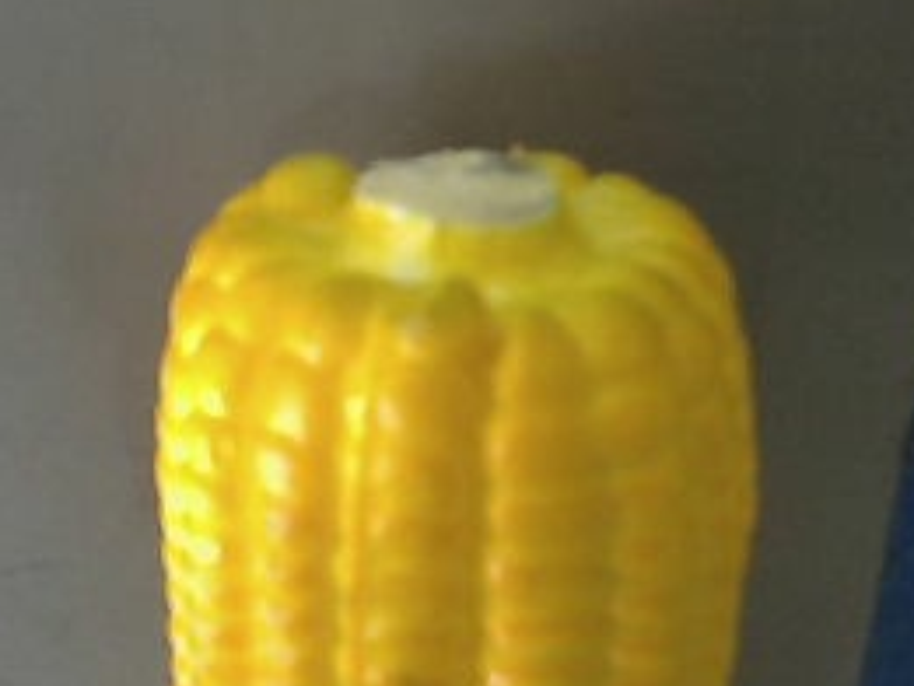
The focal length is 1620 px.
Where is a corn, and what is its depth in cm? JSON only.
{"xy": [460, 369], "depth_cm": 11.6}
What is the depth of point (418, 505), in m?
0.12
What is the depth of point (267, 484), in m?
0.12
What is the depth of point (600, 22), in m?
0.15
